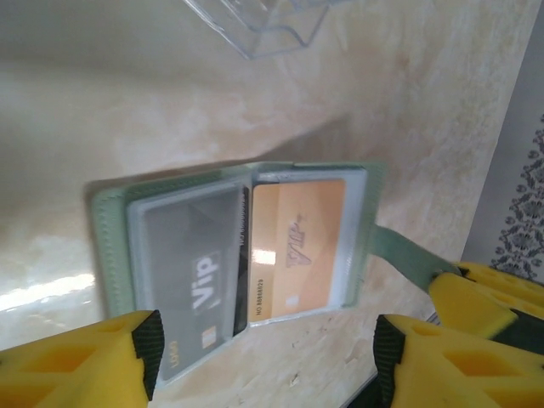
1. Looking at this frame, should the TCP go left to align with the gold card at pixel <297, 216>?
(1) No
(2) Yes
1
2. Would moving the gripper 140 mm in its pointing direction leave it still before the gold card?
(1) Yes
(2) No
2
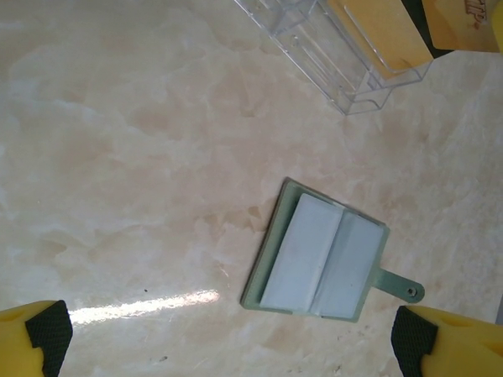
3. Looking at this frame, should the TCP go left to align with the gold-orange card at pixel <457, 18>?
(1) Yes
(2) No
2
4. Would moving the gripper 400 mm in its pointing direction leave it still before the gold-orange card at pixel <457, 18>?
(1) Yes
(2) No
2
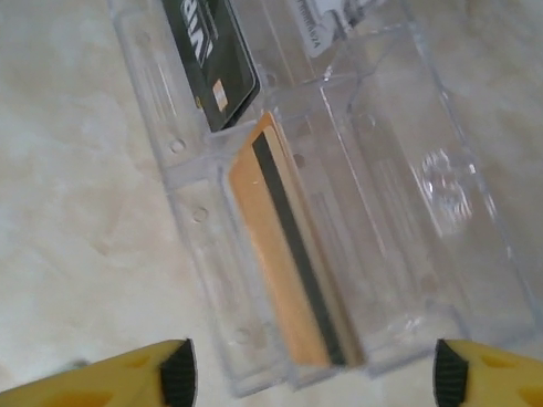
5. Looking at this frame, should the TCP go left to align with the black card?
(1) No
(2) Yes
2
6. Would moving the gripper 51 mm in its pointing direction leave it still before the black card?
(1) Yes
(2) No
1
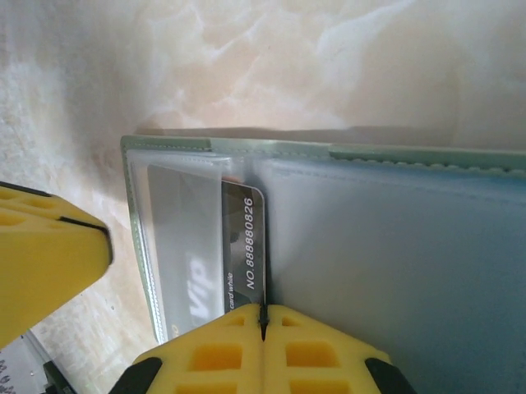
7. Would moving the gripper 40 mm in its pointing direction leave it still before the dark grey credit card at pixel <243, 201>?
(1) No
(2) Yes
1
